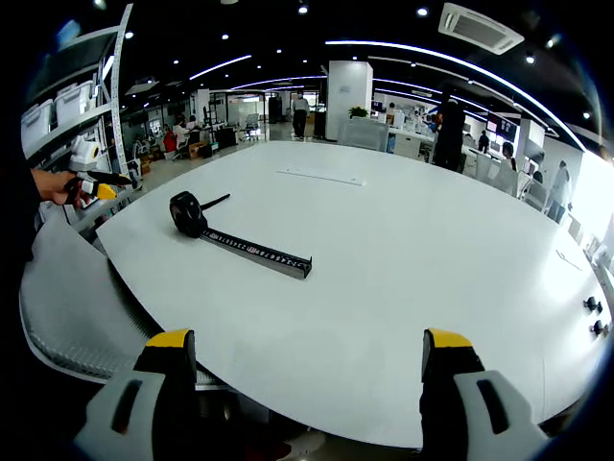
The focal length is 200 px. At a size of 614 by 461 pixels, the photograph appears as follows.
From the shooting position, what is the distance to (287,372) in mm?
179

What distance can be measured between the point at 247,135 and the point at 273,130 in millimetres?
813

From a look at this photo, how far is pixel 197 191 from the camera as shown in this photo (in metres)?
0.56

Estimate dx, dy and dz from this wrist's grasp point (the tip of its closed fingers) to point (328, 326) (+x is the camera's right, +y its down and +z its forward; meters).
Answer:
(0.018, 0.045, 0.102)

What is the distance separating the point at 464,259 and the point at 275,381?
1.281ft

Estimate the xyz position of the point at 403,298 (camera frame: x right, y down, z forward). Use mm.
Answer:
(132, 86, 257)

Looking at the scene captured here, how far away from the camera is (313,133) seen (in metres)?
5.38

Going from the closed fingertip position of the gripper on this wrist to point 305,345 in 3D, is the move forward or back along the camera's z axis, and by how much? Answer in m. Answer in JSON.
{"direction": "forward", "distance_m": 0.081}

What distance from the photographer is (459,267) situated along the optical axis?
0.990ft

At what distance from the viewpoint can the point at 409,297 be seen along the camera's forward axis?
0.848 feet

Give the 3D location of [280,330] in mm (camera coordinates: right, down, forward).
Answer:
(-35, 110, 220)

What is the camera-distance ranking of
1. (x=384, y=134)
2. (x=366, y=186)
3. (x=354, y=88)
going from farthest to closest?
(x=354, y=88) → (x=384, y=134) → (x=366, y=186)

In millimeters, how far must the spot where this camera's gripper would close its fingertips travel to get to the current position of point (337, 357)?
101

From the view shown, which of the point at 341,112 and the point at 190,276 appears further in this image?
the point at 341,112

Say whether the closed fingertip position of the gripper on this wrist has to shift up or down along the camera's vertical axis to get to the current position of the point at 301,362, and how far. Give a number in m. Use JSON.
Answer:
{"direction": "down", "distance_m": 0.073}

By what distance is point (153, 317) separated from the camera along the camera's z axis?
0.21 metres

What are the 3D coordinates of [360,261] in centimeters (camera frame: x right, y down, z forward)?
(8.1, 3.9, 32.0)

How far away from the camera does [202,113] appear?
4.44m

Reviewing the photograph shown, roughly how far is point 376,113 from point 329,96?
4.810 ft

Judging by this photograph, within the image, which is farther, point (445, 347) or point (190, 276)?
point (190, 276)

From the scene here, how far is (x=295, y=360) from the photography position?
0.625ft

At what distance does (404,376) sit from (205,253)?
35.5cm

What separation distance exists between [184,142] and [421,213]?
5150 millimetres

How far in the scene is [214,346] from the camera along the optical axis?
196mm

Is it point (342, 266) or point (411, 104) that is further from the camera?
point (411, 104)

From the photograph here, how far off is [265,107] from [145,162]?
12.213 feet

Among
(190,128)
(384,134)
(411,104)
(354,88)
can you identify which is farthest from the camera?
(411,104)
